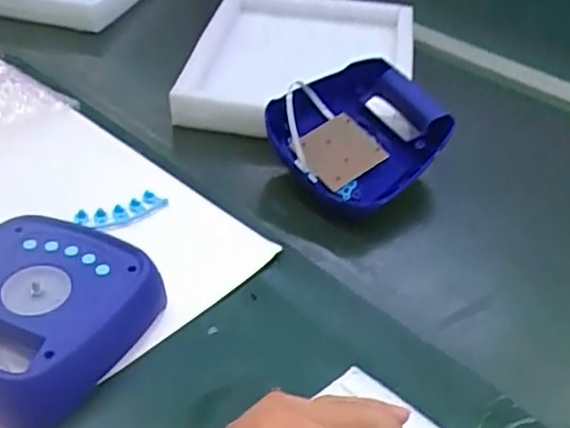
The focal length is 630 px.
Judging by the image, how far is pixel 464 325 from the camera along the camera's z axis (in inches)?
22.37

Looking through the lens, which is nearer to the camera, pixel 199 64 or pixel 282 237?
pixel 282 237

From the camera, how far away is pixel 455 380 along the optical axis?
1.626 ft

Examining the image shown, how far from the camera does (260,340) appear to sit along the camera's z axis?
519 mm

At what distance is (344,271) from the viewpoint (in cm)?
60.0

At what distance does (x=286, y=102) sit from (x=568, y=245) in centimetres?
33.1

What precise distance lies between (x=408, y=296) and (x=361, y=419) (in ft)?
0.953

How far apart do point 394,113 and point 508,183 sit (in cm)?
15.6

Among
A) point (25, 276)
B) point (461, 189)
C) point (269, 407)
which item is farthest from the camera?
point (461, 189)

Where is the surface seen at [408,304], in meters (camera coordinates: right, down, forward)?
(0.111, 0.081, 0.570)

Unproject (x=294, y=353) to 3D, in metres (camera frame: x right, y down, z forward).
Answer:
(0.008, 0.115, 0.518)

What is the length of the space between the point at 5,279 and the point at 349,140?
0.378 meters

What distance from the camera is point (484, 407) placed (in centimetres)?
48.2

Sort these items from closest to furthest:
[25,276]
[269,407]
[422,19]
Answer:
[269,407]
[25,276]
[422,19]

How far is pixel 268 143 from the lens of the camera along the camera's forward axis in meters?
0.707

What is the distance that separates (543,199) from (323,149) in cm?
26.3

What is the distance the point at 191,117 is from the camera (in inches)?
29.69

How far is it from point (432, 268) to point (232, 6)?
2.005 feet

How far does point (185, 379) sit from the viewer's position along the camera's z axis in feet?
1.605

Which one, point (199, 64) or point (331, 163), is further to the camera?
point (199, 64)

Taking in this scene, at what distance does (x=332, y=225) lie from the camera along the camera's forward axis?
0.649 meters

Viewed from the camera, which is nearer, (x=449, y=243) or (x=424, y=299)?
(x=424, y=299)

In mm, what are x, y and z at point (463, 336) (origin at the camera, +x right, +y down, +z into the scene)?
(156, 107, 557)
